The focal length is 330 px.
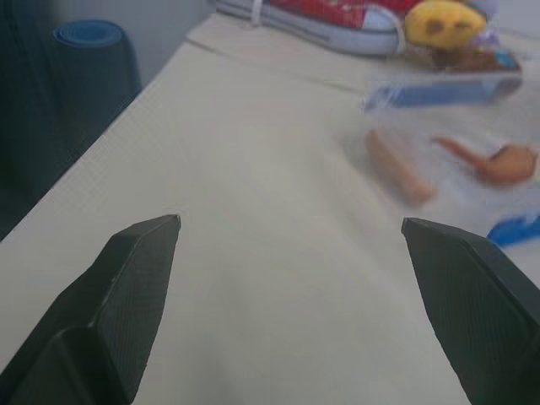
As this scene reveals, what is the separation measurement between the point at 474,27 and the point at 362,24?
5.14 inches

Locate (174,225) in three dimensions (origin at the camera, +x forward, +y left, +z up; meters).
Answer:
(0.091, 0.026, -0.006)

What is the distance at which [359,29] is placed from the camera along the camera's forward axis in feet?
1.389

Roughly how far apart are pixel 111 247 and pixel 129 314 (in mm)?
15

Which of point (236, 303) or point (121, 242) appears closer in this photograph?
point (121, 242)

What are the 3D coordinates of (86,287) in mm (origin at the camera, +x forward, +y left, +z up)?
(61, 34, -16)

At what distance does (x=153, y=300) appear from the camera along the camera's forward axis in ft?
0.264

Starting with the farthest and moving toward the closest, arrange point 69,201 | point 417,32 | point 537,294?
point 417,32 > point 69,201 > point 537,294

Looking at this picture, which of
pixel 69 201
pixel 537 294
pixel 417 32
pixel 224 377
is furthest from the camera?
pixel 417 32

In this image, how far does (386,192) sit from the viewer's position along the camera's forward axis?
0.223 m

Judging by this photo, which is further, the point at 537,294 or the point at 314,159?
the point at 314,159

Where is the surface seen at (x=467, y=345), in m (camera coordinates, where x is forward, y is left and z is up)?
(0.071, -0.043, -0.031)

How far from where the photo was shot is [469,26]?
386mm

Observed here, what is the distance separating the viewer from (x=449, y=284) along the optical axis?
79 millimetres

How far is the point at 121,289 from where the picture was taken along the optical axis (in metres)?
0.064

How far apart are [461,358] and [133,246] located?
0.075m

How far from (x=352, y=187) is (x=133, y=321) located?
0.590 ft

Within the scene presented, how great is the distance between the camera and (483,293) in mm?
67

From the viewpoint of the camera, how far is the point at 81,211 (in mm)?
185

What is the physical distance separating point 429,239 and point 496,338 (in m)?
0.030

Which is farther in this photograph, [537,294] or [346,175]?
[346,175]

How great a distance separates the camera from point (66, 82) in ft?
2.513

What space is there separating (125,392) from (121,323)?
1.3 cm
